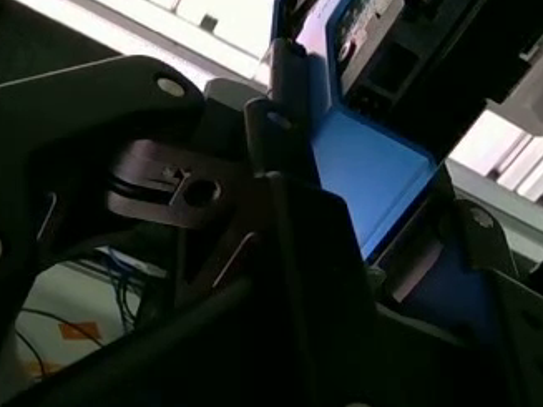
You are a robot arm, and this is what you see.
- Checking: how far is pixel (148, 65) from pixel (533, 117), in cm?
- About 31.3 cm.
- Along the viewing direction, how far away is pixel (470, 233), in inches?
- About 4.7 in.
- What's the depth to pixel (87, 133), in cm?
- About 9.5 cm.
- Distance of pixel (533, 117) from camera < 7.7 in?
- Nope.
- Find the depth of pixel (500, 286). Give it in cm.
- About 10.0 cm.
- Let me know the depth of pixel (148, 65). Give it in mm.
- About 113 mm.
